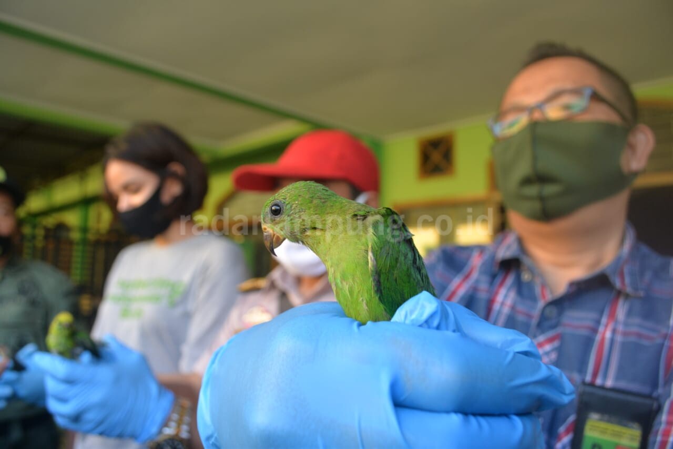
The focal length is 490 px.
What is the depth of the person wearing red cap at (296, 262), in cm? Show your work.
Opposite edges: (362, 142), (194, 371)
True size ≈ 40.7 cm
Apparent size = √((362 - 194)² + (371 - 142)²) = 284 px
Distance from the camera = focal length · true size / apparent size = 490 · 40.7 / 284 = 70.2 cm
